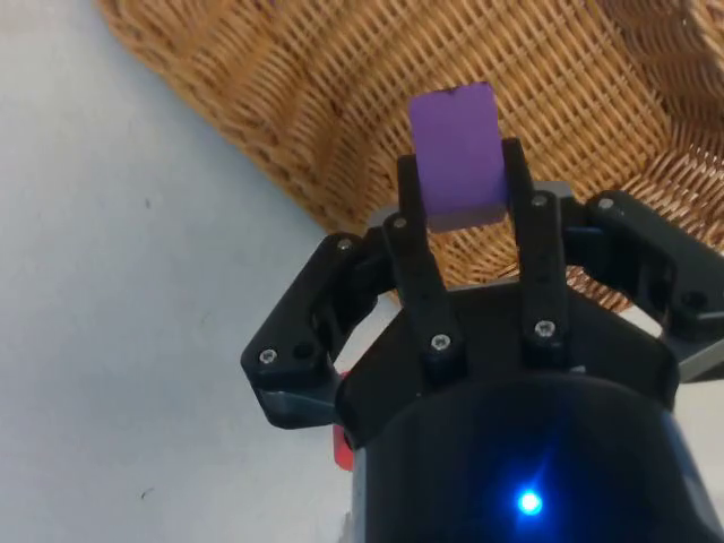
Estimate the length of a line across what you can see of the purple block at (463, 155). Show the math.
Actual span ≈ 2.4 cm
Endpoints: (418, 163), (502, 150)
Span in the image = √((502 - 418)² + (163 - 150)²) = 85 px
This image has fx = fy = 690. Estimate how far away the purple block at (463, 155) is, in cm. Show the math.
Depth = focal length · actual span / span in the image = 690 · 2.4 / 85 = 19.5 cm
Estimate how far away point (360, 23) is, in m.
0.312
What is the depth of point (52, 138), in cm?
34.5
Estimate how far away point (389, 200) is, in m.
0.353
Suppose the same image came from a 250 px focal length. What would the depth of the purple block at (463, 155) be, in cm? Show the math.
Depth = focal length · actual span / span in the image = 250 · 2.4 / 85 = 7.1 cm
